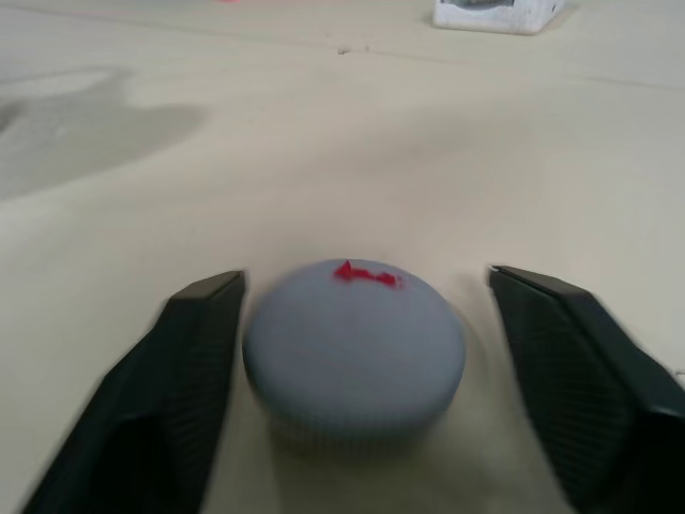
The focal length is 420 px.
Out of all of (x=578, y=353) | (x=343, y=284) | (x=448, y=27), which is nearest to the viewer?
(x=578, y=353)

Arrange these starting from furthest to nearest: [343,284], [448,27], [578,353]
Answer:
[448,27], [343,284], [578,353]

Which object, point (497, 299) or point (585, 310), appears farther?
point (497, 299)

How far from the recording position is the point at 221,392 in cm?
7.4

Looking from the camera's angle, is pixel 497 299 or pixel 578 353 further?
pixel 497 299

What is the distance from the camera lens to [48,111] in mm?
233

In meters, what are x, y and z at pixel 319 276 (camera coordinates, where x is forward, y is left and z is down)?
(0.096, 0.004, 0.005)

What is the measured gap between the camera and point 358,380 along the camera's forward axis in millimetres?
74

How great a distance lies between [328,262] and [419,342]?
1.18 inches

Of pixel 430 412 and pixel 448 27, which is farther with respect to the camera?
pixel 448 27

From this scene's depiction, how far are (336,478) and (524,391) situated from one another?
0.131 ft

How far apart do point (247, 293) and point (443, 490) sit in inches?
2.65

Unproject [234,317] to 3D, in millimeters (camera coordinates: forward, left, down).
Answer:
(85, 20, 12)

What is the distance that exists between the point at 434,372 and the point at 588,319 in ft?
0.09

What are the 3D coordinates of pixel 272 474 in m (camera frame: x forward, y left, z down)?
(0.083, 0.013, 0.043)

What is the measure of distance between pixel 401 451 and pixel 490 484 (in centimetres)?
1.7

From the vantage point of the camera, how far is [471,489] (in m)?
0.08

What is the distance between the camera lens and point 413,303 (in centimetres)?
8.7

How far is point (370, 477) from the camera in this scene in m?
0.08

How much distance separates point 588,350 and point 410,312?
32 millimetres

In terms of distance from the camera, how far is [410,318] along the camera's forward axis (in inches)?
3.31

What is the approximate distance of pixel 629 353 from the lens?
6.1 centimetres

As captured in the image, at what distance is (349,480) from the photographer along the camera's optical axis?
8.1 centimetres
